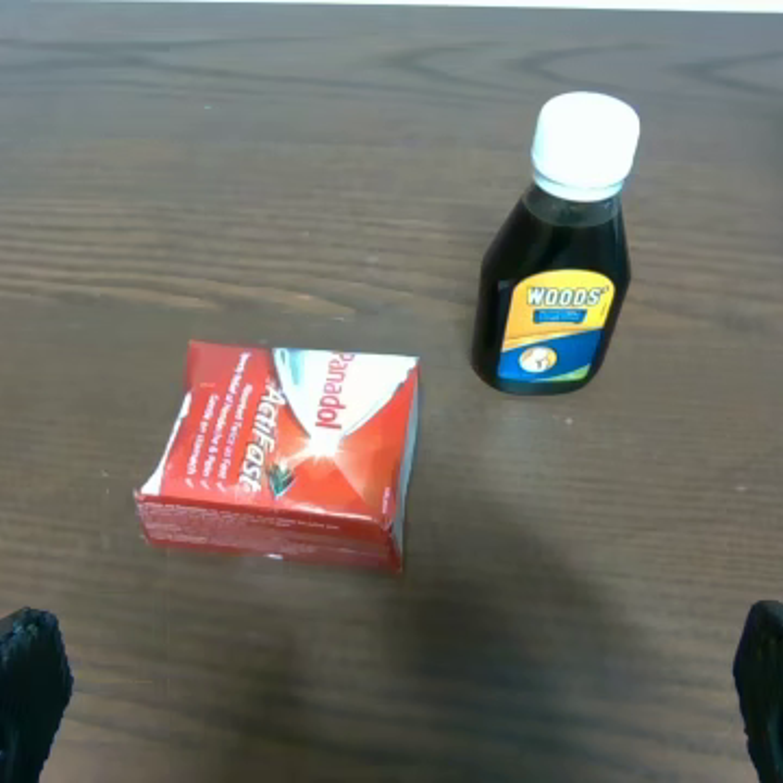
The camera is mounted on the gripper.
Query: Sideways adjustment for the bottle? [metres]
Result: right: 0.057 meters
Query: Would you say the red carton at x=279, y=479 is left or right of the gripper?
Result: left
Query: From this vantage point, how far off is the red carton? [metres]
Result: 0.219 meters
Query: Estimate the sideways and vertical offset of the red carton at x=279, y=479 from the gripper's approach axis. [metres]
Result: left: 0.032 meters / down: 0.048 meters
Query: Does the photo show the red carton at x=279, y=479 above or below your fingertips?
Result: above
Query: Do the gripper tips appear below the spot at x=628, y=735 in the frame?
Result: no
